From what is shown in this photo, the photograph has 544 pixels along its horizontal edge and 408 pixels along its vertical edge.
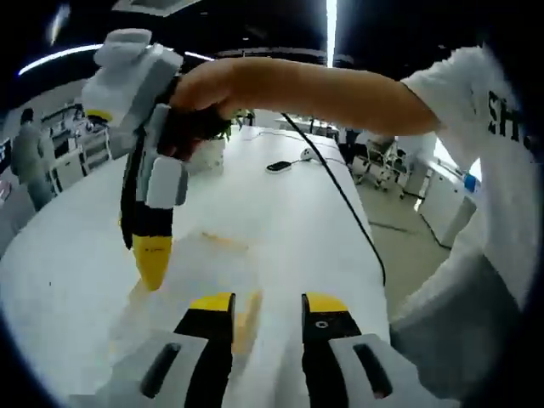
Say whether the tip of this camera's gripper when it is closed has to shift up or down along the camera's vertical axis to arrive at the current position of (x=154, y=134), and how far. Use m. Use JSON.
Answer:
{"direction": "up", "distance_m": 0.103}

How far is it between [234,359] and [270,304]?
9.1 centimetres

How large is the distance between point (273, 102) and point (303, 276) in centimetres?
23.9

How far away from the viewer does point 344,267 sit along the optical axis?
0.278m

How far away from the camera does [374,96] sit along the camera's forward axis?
124 millimetres

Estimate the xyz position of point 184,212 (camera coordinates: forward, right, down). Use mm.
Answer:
(379, -191, 6)

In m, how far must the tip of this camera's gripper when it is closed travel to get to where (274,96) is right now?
0.151

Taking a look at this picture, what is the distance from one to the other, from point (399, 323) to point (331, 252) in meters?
0.179

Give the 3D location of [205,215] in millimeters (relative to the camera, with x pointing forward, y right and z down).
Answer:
(379, -140, 11)

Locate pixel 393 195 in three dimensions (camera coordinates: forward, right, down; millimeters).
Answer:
(2442, 2058, -239)

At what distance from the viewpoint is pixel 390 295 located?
1001 millimetres

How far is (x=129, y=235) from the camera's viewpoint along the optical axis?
0.142 meters

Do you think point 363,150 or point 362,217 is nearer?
point 362,217

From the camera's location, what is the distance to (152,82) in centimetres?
8.0

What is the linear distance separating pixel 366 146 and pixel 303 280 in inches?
111.85

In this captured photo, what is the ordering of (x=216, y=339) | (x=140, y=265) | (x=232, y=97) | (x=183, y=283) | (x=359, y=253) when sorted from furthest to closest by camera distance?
(x=359, y=253)
(x=183, y=283)
(x=232, y=97)
(x=140, y=265)
(x=216, y=339)

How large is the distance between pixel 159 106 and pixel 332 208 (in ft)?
1.402

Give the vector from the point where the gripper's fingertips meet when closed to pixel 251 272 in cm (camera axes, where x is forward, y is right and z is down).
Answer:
(14.0, -2.5, 4.4)

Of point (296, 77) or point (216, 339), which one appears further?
point (296, 77)

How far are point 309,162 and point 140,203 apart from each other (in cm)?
73.3

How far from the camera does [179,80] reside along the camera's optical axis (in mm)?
102

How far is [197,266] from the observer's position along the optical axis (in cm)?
26.2

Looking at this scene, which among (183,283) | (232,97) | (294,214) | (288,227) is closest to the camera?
(232,97)

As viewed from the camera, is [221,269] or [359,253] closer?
[221,269]

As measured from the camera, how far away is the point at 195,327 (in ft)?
0.219

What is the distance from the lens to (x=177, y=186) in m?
0.104

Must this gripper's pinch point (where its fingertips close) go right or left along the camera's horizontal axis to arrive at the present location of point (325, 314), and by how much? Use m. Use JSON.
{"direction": "right", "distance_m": 0.031}
